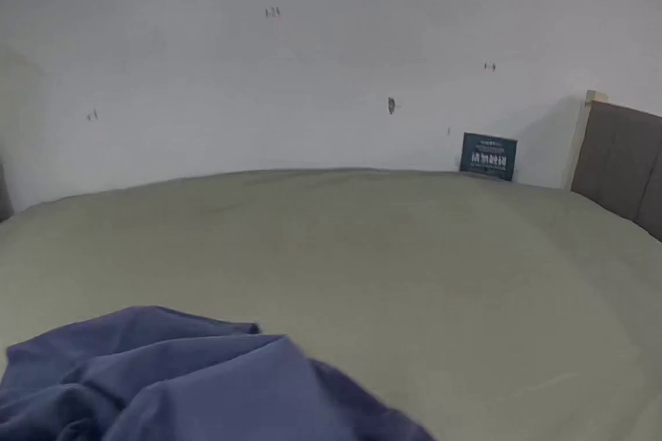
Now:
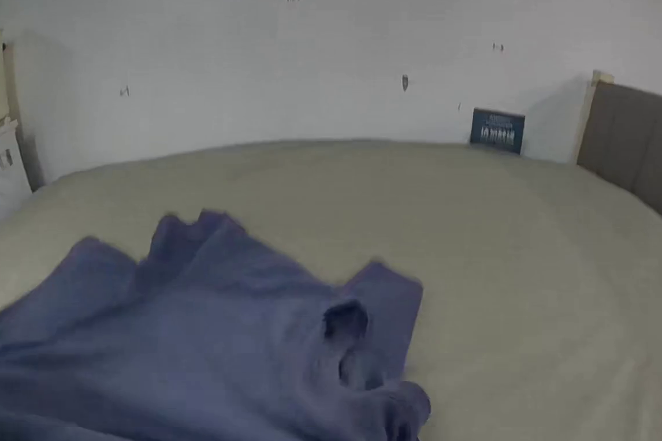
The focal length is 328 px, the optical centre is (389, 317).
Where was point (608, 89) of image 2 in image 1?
[603, 110]
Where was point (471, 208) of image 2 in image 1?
[479, 257]
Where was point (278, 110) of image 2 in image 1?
[253, 137]
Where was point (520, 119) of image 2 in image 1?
[511, 143]
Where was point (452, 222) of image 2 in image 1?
[462, 278]
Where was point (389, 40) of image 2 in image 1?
[373, 59]
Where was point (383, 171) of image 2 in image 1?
[373, 209]
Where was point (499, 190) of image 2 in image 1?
[503, 230]
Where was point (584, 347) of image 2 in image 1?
[626, 437]
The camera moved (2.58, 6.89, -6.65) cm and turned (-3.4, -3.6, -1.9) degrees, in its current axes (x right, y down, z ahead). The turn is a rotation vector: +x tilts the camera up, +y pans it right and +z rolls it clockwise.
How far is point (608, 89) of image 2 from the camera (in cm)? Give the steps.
In image 1: (603, 110)
Lens distortion: too large to triangulate
Depth by eye ≈ 65.3 cm
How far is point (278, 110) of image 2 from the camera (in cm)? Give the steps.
In image 1: (253, 137)
Lens distortion: too large to triangulate
Depth by eye ≈ 85.6 cm
